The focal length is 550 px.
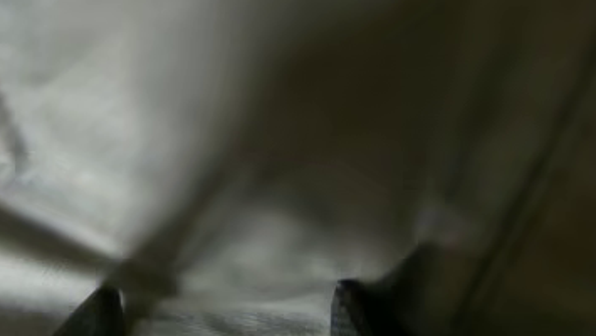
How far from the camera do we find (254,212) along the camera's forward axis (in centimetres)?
9.6

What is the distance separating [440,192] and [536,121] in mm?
17

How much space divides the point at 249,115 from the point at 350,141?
16 mm

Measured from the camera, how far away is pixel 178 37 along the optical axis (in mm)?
81

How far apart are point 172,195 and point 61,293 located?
0.04 meters

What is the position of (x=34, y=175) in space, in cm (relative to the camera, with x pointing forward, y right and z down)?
(10.1, -5.2, 0.2)

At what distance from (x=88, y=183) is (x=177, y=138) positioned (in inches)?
0.90

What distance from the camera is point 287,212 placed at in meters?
0.10

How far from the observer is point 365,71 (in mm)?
78

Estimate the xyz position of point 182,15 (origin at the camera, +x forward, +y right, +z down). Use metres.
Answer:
(0.078, -0.017, -0.023)

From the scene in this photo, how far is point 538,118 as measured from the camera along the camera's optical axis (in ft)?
0.25

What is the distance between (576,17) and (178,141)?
0.06 m

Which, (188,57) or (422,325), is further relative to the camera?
(422,325)

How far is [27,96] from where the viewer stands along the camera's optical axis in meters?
0.09

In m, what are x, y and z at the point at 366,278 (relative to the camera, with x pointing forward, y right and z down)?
(0.100, 0.012, 0.019)

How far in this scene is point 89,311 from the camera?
0.08 meters

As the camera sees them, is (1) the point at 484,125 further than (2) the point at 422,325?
No

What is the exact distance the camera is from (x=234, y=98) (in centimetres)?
8.5

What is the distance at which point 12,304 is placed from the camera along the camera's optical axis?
0.12m

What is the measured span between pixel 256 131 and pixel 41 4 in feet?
0.13
